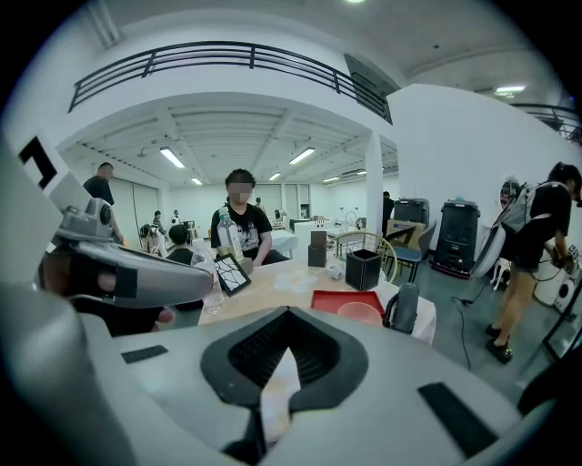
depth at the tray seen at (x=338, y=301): 37.2 cm
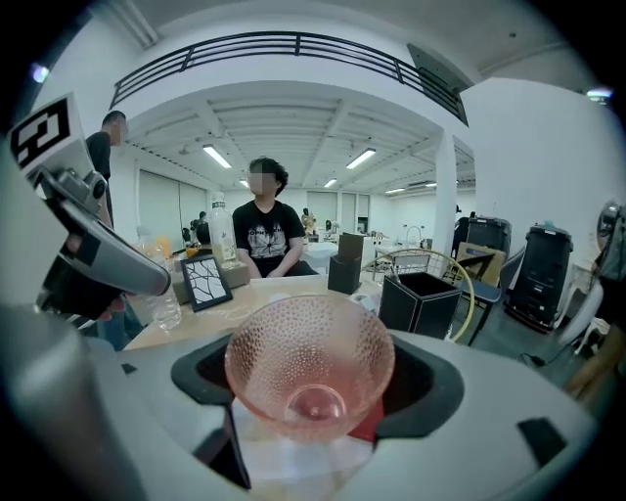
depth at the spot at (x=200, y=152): 241.8 cm
